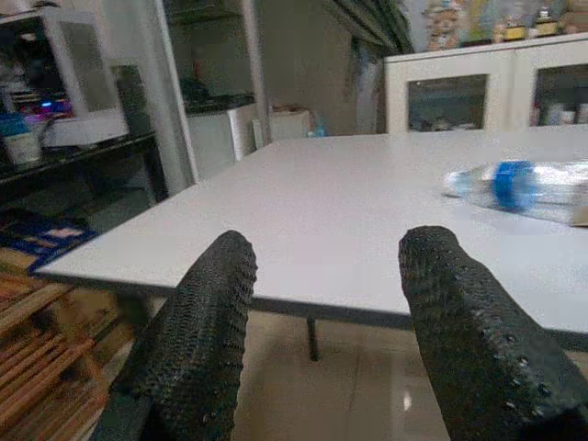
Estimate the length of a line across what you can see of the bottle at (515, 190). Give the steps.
True span ≈ 5.6 cm
Edges: (515, 212), (516, 161)
Span in the image = √((516 - 515)² + (212 - 161)²) = 51 px
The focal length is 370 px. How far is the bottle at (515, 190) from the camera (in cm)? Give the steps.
Distance from the camera = focal length × true span / span in the image = 370 × 5.6 / 51 = 40.6 cm
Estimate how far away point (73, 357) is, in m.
0.919
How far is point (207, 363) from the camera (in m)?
0.061
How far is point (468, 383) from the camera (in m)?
0.065
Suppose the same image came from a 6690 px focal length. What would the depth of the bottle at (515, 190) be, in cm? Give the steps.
Distance from the camera = focal length × true span / span in the image = 6690 × 5.6 / 51 = 734.6 cm
